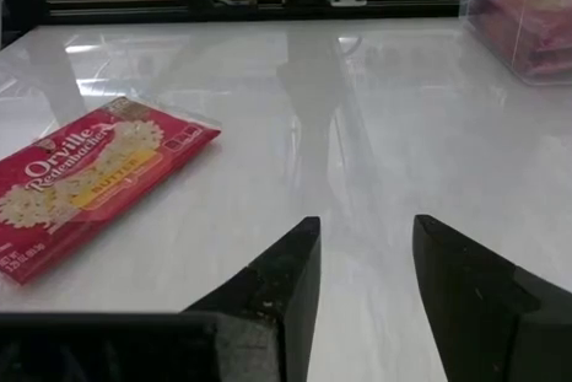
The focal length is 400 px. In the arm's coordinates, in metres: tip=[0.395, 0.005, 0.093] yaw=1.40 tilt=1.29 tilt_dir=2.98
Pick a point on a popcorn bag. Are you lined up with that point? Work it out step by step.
Popcorn bag: pixel (32, 208)
Where the gripper would land, going straight down: below the image
Error right in the image ≈ -0.187 m
Error up in the image ≈ 0.094 m
Image right, in the arm's axes = (cos(yaw), sin(yaw)) = (cos(1.40), sin(1.40)) = (0.170, 0.985)
Image up, in the arm's axes = (-sin(yaw), cos(yaw)) = (-0.985, 0.170)
Move = error right × image right + error up × image up = -0.187 × (0.170, 0.985) + 0.094 × (-0.985, 0.170) = (-0.124, -0.168) m
New position = tip + move = (0.395, 0.005) + (-0.124, -0.168) = (0.271, -0.163) m
Length of the move = √((-0.124)² + (-0.168)²) = 0.209 m
Lined up (within 0.02 m)? 0.209 ≥ 0.02, so no
